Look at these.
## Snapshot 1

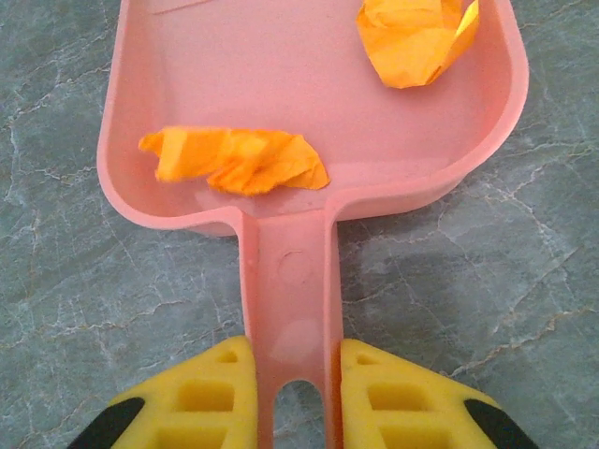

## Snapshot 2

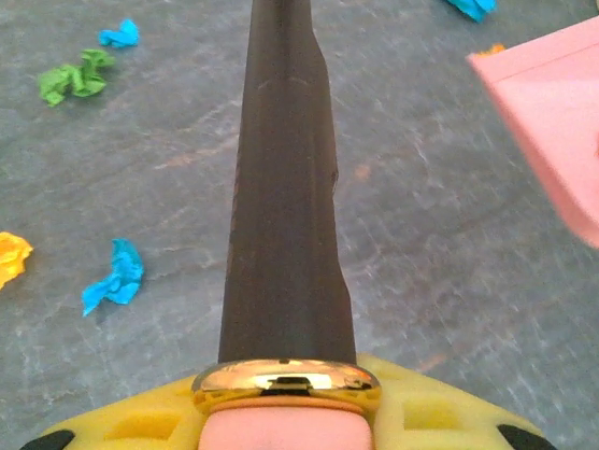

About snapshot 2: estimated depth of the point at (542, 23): 47.8 centimetres.
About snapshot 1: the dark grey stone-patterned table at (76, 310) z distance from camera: 15.5 centimetres.
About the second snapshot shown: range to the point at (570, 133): 22.0 centimetres.
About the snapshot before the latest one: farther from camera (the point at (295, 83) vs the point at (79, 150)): The point at (79, 150).
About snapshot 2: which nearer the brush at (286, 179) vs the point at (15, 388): The brush at (286, 179).
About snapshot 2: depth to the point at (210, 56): 42.7 centimetres.
